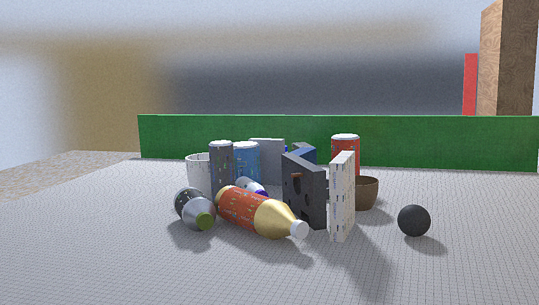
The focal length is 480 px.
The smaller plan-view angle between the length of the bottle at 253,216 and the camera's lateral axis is 51 deg.
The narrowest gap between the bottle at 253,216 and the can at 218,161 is 8cm.
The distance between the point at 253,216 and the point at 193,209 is 12cm.
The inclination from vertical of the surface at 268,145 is 0 deg.
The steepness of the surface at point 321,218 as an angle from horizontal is 90 deg.
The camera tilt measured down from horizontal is 11 deg.
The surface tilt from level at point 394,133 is 90 deg.
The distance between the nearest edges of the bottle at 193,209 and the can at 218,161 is 6cm.
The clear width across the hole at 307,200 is 2cm.
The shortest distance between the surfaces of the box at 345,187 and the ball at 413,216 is 8cm.
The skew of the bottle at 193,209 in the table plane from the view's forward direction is 22 deg.
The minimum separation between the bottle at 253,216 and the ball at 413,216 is 16cm.
